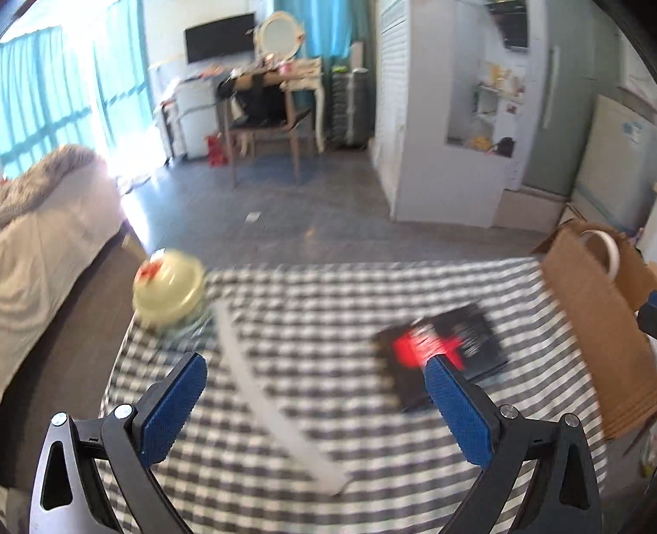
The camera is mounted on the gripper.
Measured from the camera, the point at (455,200) is 124.7 cm away.
The distance of the point at (438,87) from the long white strip at (261,406) is about 122.3 cm.
The long white strip at (261,406) sits 19.6 cm from the camera.
Looking at the point at (172,170) and the point at (501,383), the one further back is the point at (172,170).
